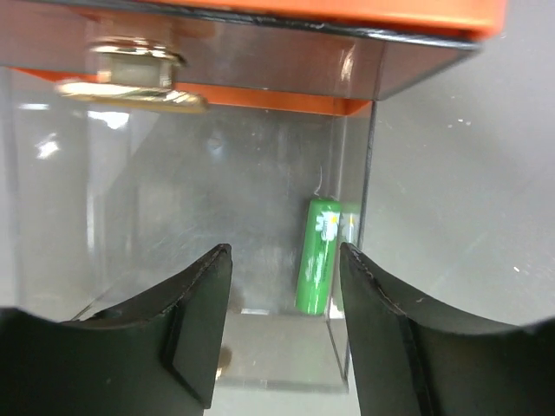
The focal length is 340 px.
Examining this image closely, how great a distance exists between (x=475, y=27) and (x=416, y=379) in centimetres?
6.6

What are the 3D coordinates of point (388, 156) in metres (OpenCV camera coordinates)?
(0.066, -0.033, 0.212)

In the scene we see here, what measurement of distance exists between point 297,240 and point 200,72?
13.3 centimetres

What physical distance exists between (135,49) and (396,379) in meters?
0.100

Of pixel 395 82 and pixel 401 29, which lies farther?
pixel 395 82

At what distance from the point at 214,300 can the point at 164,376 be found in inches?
1.78

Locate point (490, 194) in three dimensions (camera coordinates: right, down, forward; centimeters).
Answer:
(13.4, -0.9, 21.5)

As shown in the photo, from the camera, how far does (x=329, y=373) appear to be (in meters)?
0.233

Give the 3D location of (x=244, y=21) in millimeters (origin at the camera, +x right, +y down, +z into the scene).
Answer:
(-7, -37, 66)

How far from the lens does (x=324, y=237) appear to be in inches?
7.76

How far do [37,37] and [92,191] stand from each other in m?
0.141

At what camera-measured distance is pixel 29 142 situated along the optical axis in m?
0.210

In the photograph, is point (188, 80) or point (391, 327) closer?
point (391, 327)

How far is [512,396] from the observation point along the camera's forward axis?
0.130 feet

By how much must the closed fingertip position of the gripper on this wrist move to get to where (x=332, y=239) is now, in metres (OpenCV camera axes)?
(0.029, -0.001, 0.049)

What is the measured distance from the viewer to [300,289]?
0.206 m

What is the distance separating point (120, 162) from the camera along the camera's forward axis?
21.2cm

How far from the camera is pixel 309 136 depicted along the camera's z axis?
0.210m

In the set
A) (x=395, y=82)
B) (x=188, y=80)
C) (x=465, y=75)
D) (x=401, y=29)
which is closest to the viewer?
(x=401, y=29)

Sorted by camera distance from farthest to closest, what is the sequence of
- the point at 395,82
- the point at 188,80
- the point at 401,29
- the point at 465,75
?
the point at 465,75
the point at 188,80
the point at 395,82
the point at 401,29

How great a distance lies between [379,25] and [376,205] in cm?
16.0

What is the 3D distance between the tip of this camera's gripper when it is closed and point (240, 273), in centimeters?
8.2

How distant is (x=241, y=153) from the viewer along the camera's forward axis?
0.211 metres

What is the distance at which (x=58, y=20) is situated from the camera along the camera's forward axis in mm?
75

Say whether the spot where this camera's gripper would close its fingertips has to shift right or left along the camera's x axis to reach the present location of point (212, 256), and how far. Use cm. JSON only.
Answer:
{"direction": "left", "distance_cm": 2.7}

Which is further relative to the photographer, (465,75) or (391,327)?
(465,75)

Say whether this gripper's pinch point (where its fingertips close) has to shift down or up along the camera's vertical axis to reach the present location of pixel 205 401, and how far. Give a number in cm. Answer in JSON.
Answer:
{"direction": "down", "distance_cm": 4.2}
